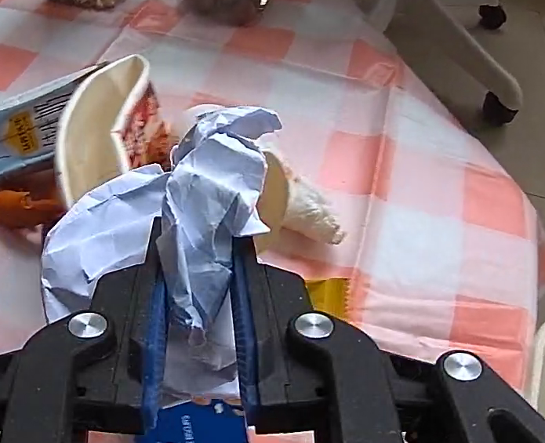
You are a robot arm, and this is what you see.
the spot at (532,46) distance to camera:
35.4in
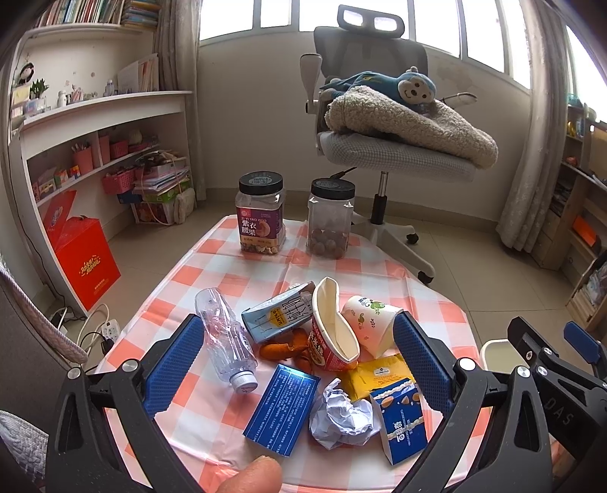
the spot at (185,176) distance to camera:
47.2in
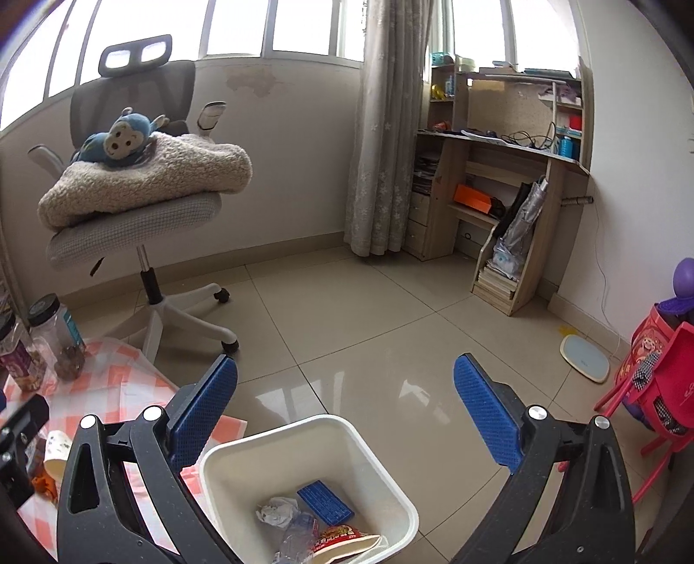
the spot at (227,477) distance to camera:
11.3in
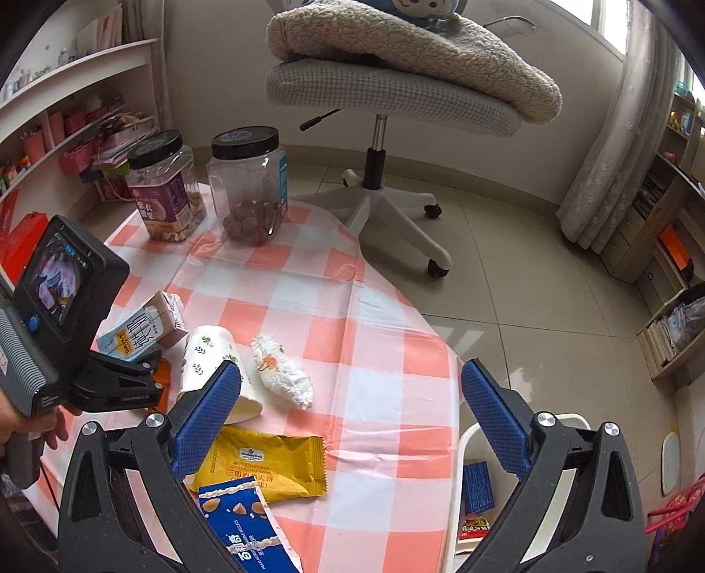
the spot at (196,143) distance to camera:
41.7in
